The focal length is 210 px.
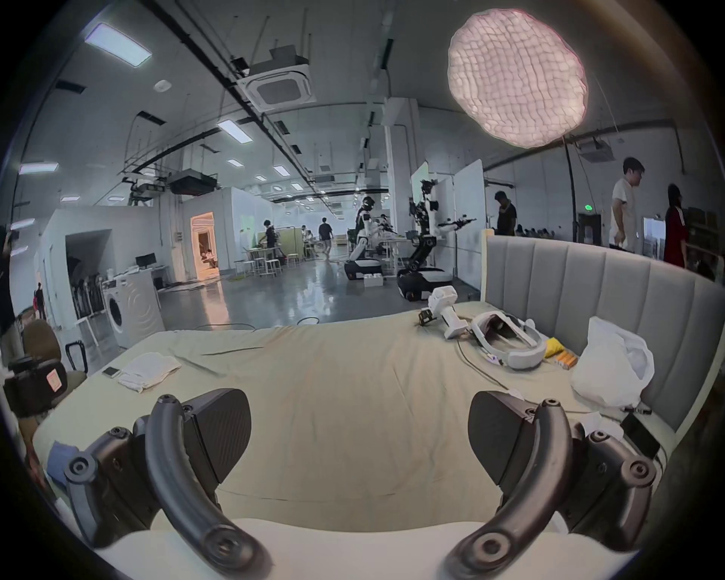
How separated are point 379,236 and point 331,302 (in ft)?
6.00

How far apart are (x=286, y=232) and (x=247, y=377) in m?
6.34

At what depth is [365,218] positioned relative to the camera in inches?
149.03

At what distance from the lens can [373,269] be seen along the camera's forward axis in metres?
3.81

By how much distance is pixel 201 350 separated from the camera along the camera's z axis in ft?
2.33

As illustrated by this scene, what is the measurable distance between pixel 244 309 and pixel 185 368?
2513 millimetres

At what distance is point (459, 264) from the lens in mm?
3174

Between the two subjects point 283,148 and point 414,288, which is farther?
point 283,148

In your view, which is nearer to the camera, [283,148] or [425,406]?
[425,406]

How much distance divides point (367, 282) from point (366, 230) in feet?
3.38

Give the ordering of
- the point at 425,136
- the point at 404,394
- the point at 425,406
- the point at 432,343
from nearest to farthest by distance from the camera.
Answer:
the point at 425,406 < the point at 404,394 < the point at 432,343 < the point at 425,136

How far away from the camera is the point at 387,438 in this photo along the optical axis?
1.157 feet

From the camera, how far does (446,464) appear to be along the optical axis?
0.903 ft

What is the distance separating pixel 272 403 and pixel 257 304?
2.89m

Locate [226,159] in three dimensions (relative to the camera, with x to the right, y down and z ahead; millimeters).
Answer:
(-4445, -4270, 5212)

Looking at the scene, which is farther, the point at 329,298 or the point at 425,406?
the point at 329,298

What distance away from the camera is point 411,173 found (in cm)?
520.9

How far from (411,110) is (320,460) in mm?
7091

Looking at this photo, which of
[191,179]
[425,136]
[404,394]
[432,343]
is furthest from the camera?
[425,136]

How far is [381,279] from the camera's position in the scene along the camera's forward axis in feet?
11.28

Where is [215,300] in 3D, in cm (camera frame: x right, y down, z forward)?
(-276.4, 18.7, 341.8)

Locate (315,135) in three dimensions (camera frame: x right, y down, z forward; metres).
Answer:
(-1.505, -4.977, 5.638)

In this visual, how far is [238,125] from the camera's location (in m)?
2.88
